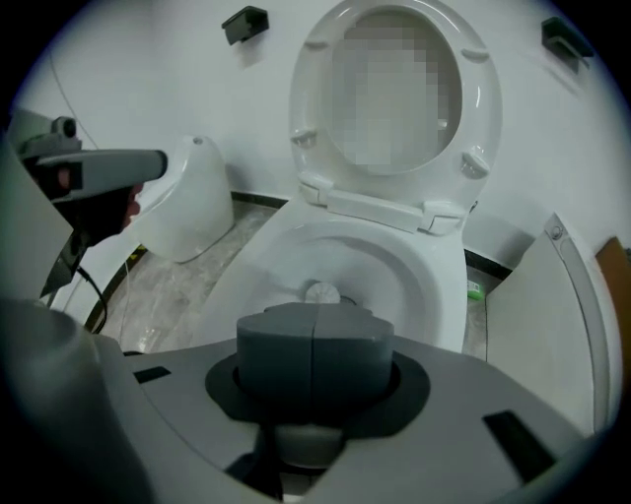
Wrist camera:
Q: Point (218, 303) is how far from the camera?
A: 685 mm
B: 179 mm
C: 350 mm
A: B
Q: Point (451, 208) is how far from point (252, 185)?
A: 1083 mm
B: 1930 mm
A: A
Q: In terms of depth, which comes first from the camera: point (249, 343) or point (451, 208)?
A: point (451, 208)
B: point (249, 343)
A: B
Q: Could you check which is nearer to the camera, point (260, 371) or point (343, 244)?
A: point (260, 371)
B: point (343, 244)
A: A
